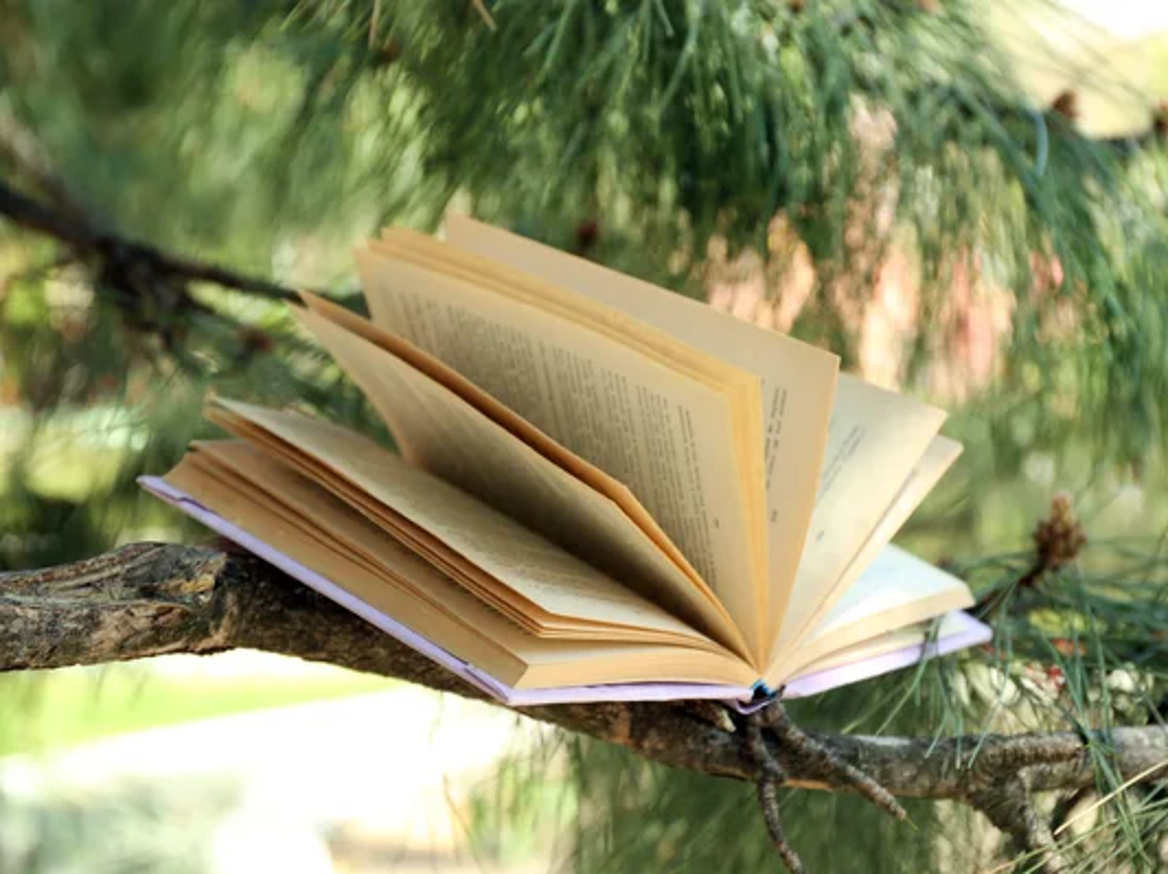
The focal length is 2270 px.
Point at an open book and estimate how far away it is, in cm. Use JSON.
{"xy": [590, 487], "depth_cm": 63.0}
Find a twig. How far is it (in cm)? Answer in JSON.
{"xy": [829, 761], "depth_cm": 65.9}
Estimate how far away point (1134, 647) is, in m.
0.787
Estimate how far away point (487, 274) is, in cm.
66.6
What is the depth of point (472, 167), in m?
0.840
